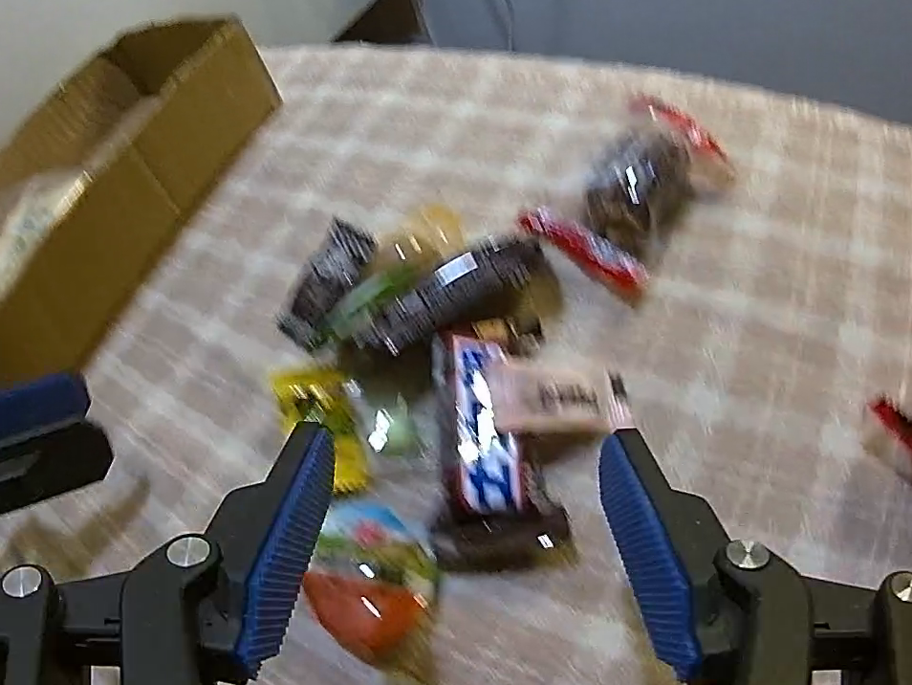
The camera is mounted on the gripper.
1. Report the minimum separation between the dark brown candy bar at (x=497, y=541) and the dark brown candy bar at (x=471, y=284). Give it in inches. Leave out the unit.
2.1
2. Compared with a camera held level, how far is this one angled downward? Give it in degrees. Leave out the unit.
56
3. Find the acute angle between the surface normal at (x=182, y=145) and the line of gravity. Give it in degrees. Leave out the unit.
85
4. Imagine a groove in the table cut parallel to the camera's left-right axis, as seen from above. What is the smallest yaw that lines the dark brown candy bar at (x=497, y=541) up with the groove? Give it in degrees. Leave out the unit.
1
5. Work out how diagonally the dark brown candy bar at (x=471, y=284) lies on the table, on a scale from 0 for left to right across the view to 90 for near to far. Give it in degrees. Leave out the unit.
34
